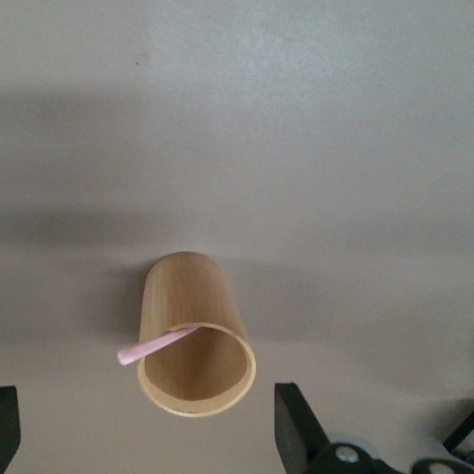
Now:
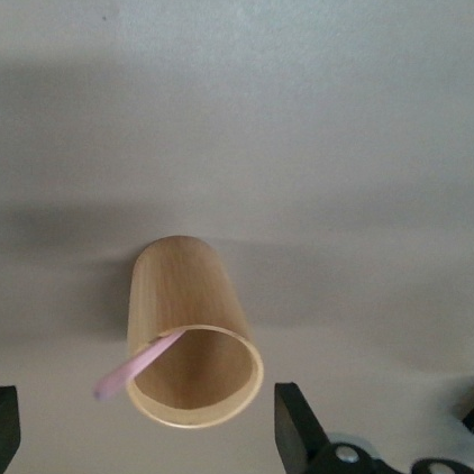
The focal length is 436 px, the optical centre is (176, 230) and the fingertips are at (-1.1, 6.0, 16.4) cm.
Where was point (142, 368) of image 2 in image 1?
[153, 351]
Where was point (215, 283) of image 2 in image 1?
[218, 292]
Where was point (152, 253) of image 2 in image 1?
[164, 264]
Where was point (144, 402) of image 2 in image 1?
[151, 389]
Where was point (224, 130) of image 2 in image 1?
[232, 162]
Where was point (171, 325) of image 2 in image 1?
[179, 321]
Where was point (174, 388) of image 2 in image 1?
[177, 381]
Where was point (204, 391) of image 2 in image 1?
[204, 385]
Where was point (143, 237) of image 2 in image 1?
[156, 251]
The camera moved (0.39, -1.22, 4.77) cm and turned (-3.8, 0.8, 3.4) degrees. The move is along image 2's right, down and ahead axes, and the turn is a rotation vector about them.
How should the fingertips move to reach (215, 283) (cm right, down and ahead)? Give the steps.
Match in image 1: (218, 292)
Lens distortion: small
With the camera's turn undone = (218, 292) rotated by (3.8, -0.8, -3.4) degrees = (214, 260)
Disparity in y = 260 − 283 = -23 px
Pixels from centre = 260 − 230 = 30 px
Depth = (focal length × move down − pixels from centre × move ahead) ÷ disparity = (436 × (-1.22) − 30 × 4.77) ÷ (-23) = (-531.92 − 143.1) ÷ (-23) = -675.02 ÷ (-23) = 29.3 cm
Right of the camera = (x − centre x) × depth ÷ focal length = (215 − 176) × 29.3 ÷ 436 = 2.6 cm
Down from the camera = (y − centre y) × depth ÷ focal length = (283 − 230) × 29.3 ÷ 436 = 3.6 cm
From the fingertips = (right, down, depth) − fingertips = (2.6, 3.6, 29.3) − (-1.1, 6.0, 16.4) = (3.7, -2.4, 12.9) cm
Between the fingers? no
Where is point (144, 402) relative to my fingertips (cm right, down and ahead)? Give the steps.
Match in image 1: (151, 389)
Lens distortion: small
With the camera's turn undone = (151, 389) rotated by (3.8, -0.8, -3.4) degrees = (154, 358)
Disparity in y = 358 − 402 = -44 px
Pixels from centre = 358 − 230 = 128 px
Depth = (focal length × move down − pixels from centre × move ahead) ÷ disparity = (436 × (-1.22) − 128 × 4.77) ÷ (-44) = (-531.92 − 610.56) ÷ (-44) = -1142.48 ÷ (-44) = 26.0 cm
Right of the camera = (x − centre x) × depth ÷ focal length = (144 − 176) × 26.0 ÷ 436 = -1.9 cm
Down from the camera = (y − centre y) × depth ÷ focal length = (402 − 230) × 26.0 ÷ 436 = 10.3 cm
From the fingertips = (right, down, depth) − fingertips = (-1.9, 10.3, 26.0) − (-1.1, 6.0, 16.4) = (-0.8, 4.3, 9.6) cm
Between the fingers? no
